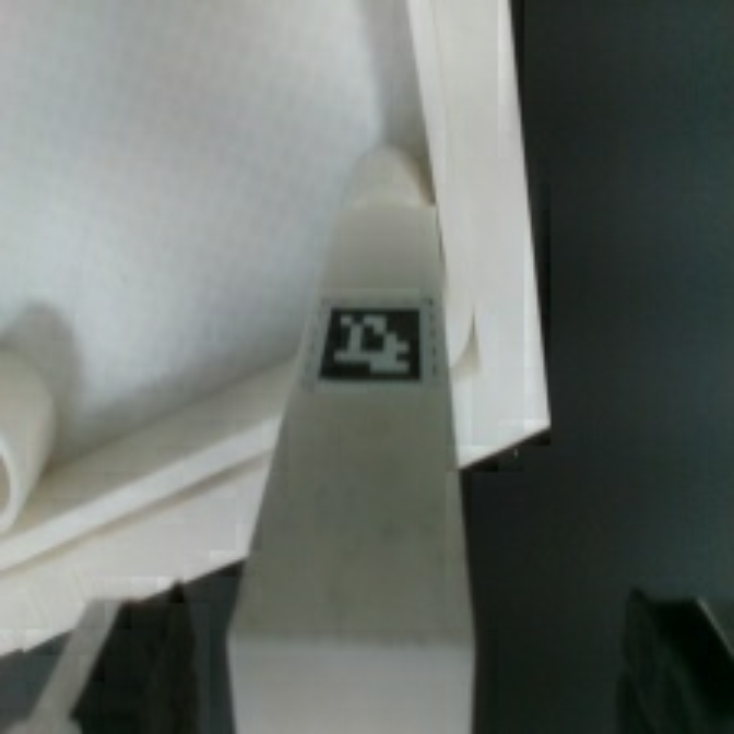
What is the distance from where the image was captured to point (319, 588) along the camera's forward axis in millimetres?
67

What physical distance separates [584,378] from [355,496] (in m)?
0.158

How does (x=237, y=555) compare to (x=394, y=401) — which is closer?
(x=394, y=401)

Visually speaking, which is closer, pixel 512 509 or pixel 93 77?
pixel 93 77

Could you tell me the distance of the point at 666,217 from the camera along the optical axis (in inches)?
7.50

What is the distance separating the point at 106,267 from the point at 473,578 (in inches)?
6.78

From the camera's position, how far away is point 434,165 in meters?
0.160

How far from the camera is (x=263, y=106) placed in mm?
184

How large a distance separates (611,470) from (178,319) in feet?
0.598

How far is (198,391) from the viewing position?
21.5 cm

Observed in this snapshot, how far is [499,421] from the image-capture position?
18.2 cm

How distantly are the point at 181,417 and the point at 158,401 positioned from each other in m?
0.012

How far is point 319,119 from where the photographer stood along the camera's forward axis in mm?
184

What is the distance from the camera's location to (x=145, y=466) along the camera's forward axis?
20.0cm

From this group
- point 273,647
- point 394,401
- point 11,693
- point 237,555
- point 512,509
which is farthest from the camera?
point 11,693

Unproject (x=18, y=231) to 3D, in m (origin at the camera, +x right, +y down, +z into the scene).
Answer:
(-0.136, -0.028, 0.199)

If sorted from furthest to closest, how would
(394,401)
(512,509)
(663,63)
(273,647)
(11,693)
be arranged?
(11,693) > (512,509) > (663,63) > (394,401) > (273,647)

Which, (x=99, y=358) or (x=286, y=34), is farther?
(x=99, y=358)

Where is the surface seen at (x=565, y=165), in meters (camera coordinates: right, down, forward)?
(0.069, -0.040, 0.186)

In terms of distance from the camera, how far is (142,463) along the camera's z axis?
20.2 centimetres

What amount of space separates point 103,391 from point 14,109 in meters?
0.067

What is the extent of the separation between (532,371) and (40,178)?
0.602 feet

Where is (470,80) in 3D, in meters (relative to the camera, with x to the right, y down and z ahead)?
(0.029, -0.047, 0.153)
